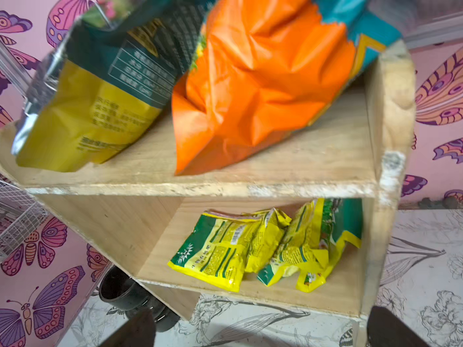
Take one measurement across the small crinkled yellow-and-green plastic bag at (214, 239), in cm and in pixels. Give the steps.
Real span ≈ 12.0 cm
Opposite edges: (202, 280), (223, 213)
Span in the image = √((223 − 202)² + (280 − 213)²) = 70 px
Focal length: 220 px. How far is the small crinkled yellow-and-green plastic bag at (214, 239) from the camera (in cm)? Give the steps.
Distance from the camera = focal length × real span ÷ span in the image = 220 × 12.0 ÷ 70 = 37.7 cm
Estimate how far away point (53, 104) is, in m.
0.160
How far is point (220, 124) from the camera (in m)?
0.131
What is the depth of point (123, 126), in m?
0.214
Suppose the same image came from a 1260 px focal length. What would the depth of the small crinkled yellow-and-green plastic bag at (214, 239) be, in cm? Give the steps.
Distance from the camera = focal length × real span ÷ span in the image = 1260 × 12.0 ÷ 70 = 216.0 cm
